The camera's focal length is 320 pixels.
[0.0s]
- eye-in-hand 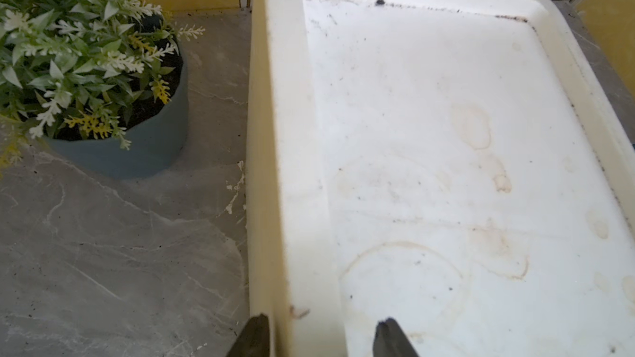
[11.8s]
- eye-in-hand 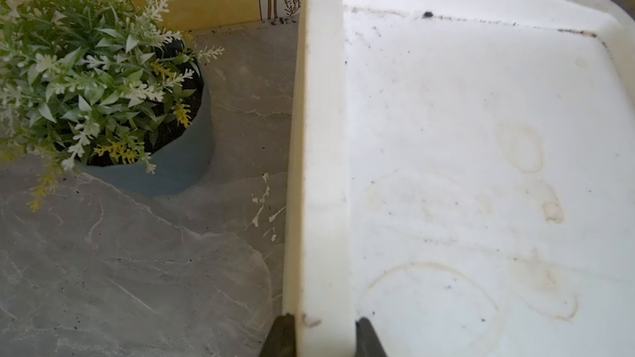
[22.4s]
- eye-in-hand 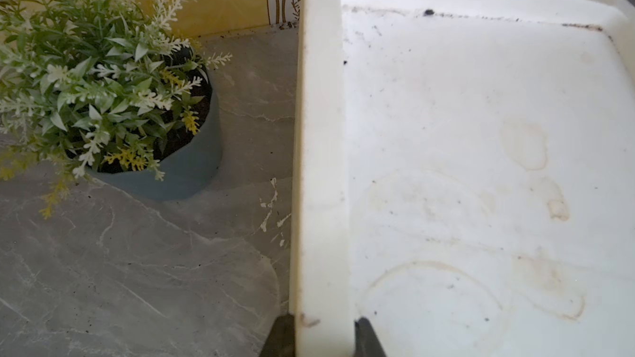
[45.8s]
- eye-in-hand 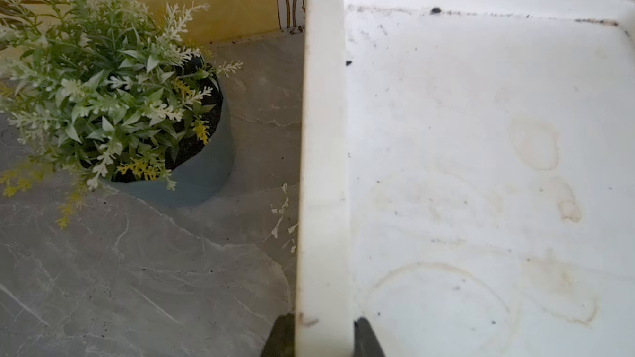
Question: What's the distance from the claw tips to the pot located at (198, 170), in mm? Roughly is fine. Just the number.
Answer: 218

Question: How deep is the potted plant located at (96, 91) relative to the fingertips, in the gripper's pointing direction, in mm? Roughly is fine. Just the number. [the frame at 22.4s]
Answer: 123

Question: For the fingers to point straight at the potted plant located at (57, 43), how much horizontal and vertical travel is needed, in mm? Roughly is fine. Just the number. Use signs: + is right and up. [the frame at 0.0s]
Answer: [-155, 59]

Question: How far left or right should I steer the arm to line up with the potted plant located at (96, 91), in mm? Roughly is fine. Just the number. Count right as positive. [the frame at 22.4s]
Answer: -132

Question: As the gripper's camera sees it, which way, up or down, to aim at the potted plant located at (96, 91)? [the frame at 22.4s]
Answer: up

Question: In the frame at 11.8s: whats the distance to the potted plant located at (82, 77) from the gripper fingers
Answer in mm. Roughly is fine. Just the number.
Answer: 191

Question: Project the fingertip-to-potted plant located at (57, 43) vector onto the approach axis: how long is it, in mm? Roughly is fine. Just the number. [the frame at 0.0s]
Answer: 134

